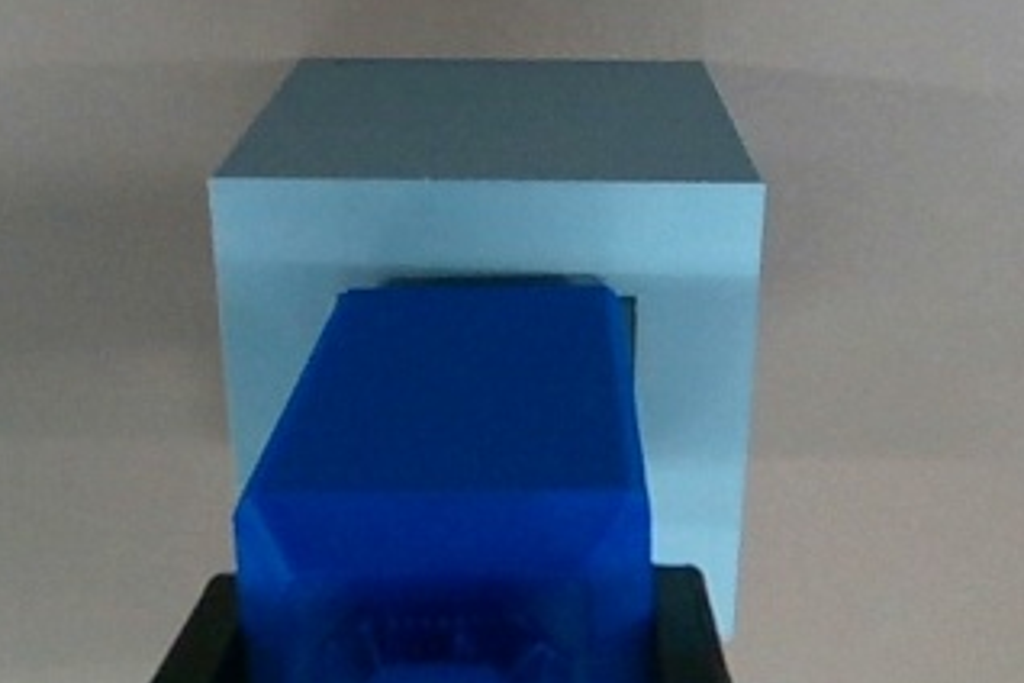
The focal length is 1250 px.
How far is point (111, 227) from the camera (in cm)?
29.0
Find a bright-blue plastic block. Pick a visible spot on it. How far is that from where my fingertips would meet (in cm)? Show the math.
Where the fingertips would meet: pixel (464, 599), depth ≈ 15.5 cm
Bright-blue plastic block: pixel (445, 507), depth ≈ 13.7 cm
Forward = object depth - fingertip depth = 13.7 - 15.5 = -1.8 cm
Right of the fingertips ≈ -0.1 cm
Down from the fingertips ≈ -1.6 cm
Straight-line distance = √(forward² + right² + down²) = √((-1.8)² + (-0.1)² + (-1.6)²) = 2.4 cm
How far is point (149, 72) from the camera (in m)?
0.279
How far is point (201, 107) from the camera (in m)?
0.281
